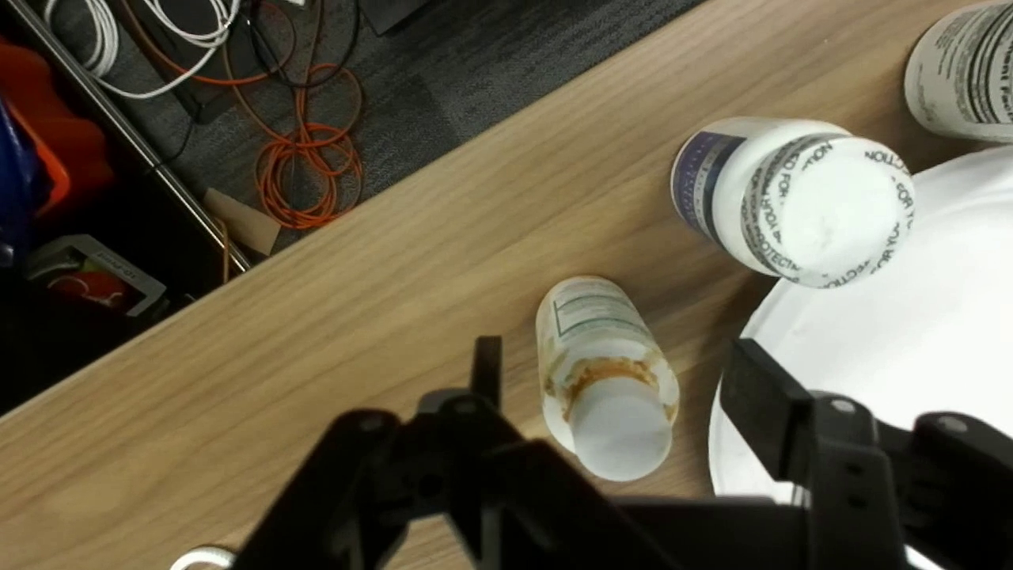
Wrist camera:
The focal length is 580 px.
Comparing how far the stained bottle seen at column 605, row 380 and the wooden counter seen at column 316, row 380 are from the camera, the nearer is the stained bottle.
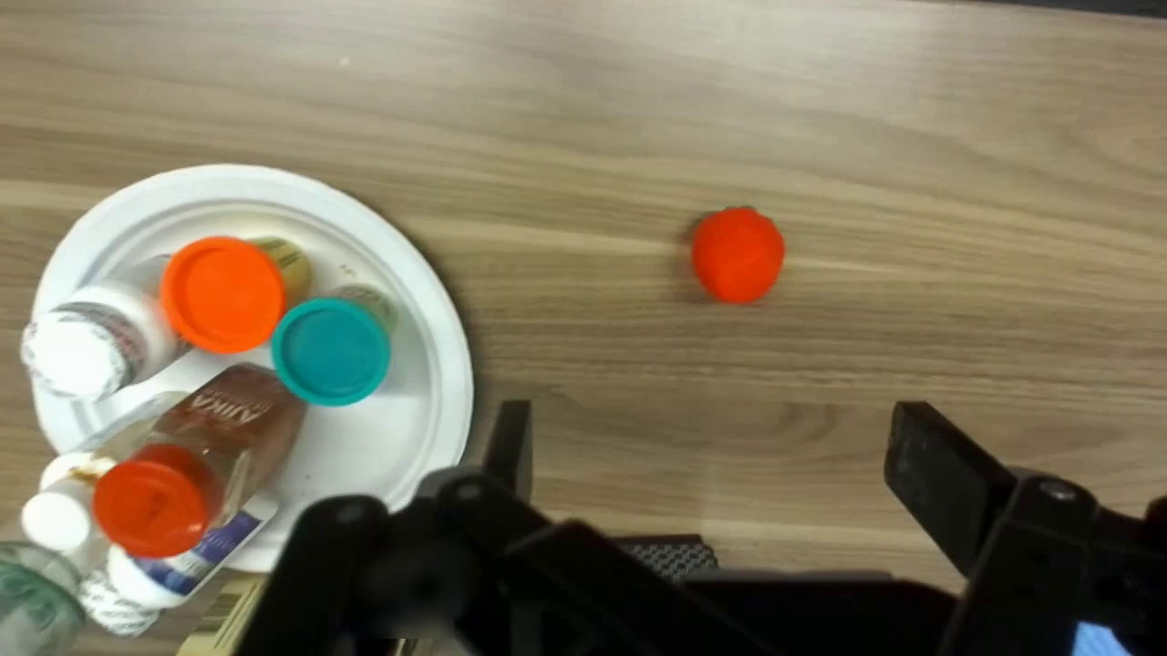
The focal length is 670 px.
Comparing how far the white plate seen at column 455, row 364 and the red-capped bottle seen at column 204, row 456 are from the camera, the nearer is the red-capped bottle.
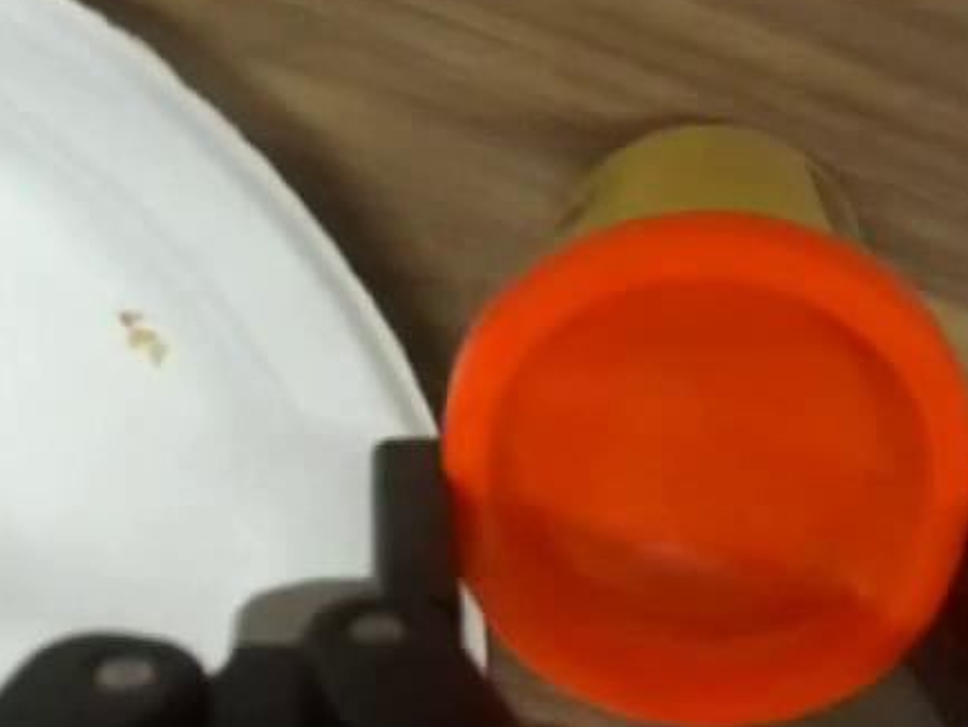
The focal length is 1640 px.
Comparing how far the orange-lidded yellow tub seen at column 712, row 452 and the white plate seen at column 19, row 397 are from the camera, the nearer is the orange-lidded yellow tub.
